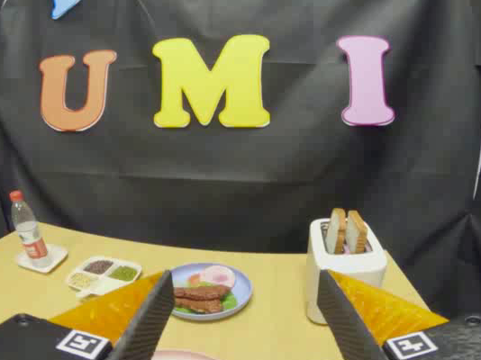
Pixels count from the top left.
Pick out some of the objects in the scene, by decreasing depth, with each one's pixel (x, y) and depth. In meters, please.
colorful letter: [54, 111], 0.800 m
colorful letter: [236, 73], 0.786 m
colorful letter: [367, 105], 0.776 m
blue plate: [241, 290], 0.538 m
sausage: [217, 292], 0.495 m
white divided tray: [77, 279], 0.487 m
plastic bottle: [23, 220], 0.483 m
bread slice: [334, 241], 0.481 m
bread slice: [356, 230], 0.463 m

